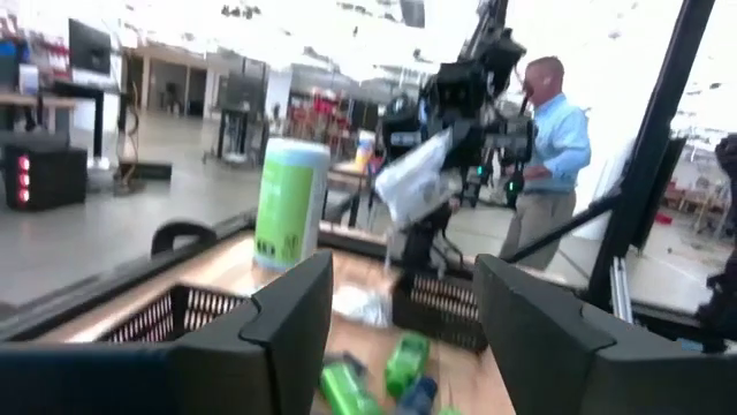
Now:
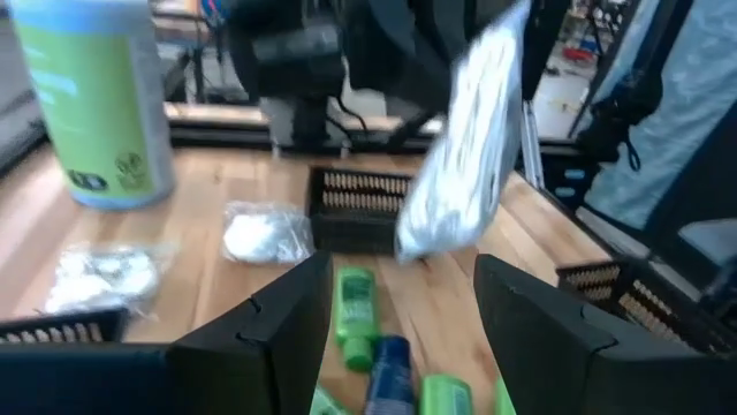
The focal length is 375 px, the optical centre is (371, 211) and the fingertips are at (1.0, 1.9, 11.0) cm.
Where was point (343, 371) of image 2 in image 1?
[384, 393]
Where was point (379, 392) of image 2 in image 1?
[402, 404]
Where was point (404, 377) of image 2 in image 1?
[424, 402]
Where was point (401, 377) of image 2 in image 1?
[421, 401]
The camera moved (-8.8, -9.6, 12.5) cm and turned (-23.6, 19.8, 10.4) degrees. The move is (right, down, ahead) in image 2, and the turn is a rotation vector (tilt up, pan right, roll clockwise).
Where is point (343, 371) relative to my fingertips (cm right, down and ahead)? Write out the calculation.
In image 1: (384, 393)
Lens distortion: small
Corrected for the turn = (384, 393) rotated by (23.6, -19.8, -10.4) degrees = (273, 235)
Parallax in y = 235 - 371 = -136 px
Pixels from centre = 235 - 211 = 24 px
Depth = (focal length * move down - pixels from centre * move ahead) / parallax = (375 * (-9.6) - 24 * 12.5) / (-136) = (-3600 - 300) / (-136) = -3900 / (-136) = 28.7 cm
Right of the camera: about -2.1 cm
Down from the camera: about 12.4 cm
Offset = (right, down, depth) - fingertips = (-2.1, 12.4, 28.7) - (1.0, 1.9, 11.0) = (-3.1, 10.5, 17.7) cm
Between the fingers? no
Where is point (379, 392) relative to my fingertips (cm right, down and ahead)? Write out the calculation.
In image 1: (402, 404)
Lens distortion: small
Corrected for the turn = (402, 404) rotated by (23.6, -19.8, -10.4) degrees = (291, 240)
Parallax in y = 240 - 392 = -152 px
Pixels from centre = 240 - 211 = 29 px
Depth = (focal length * move down - pixels from centre * move ahead) / parallax = (375 * (-9.6) - 29 * 12.5) / (-152) = (-3600 - 362.5) / (-152) = -3962.5 / (-152) = 26.1 cm
Right of the camera = (x - centre x) * depth / focal length = (379 - 371) * 26.1 / 375 = 0.6 cm
Down from the camera = (y - centre y) * depth / focal length = (392 - 211) * 26.1 / 375 = 12.6 cm
Offset = (right, down, depth) - fingertips = (0.6, 12.6, 26.1) - (1.0, 1.9, 11.0) = (-0.4, 10.7, 15.1) cm
Between the fingers? no
